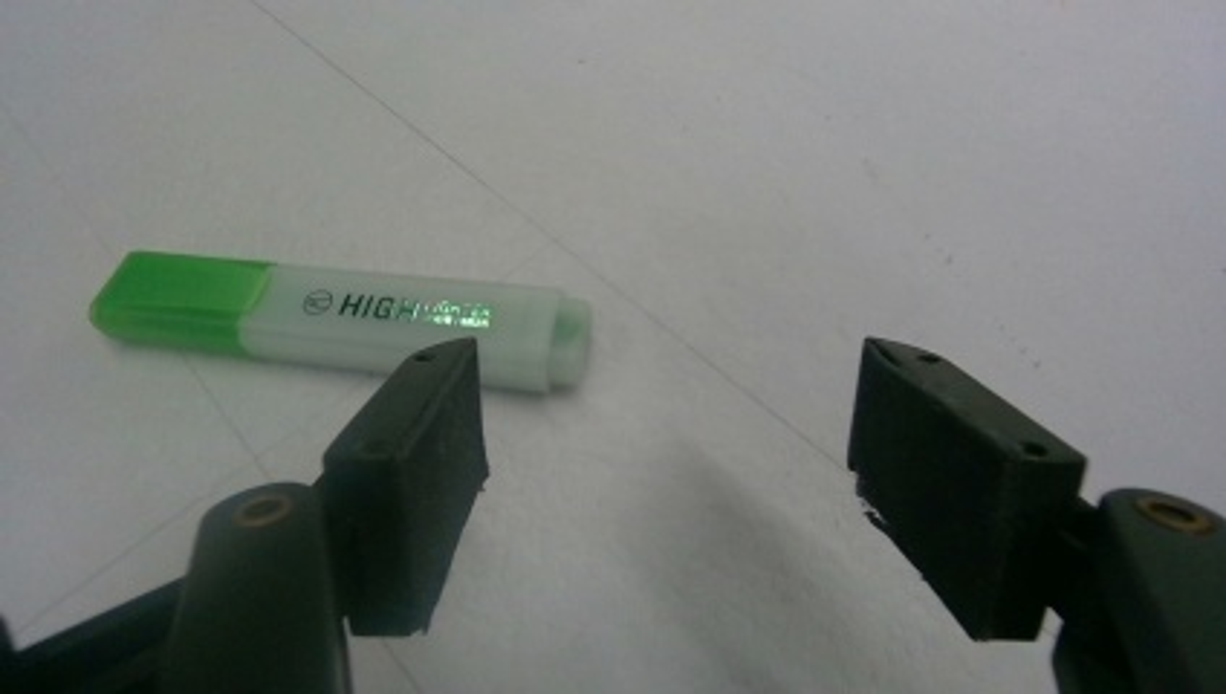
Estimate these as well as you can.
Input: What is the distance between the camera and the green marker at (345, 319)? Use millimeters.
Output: ~149 mm
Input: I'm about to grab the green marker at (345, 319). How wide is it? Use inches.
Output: ~0.9 in
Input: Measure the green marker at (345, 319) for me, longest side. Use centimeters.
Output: ~12.1 cm
